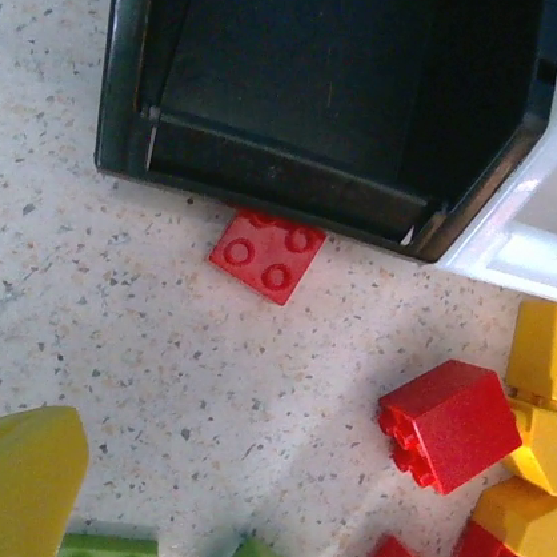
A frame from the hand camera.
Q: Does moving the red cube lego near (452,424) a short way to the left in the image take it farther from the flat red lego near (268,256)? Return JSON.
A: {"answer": "no"}
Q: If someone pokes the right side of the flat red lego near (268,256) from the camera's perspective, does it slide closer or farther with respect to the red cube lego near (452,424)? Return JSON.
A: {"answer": "farther"}
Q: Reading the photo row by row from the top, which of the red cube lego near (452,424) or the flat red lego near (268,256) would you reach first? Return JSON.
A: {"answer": "the flat red lego"}
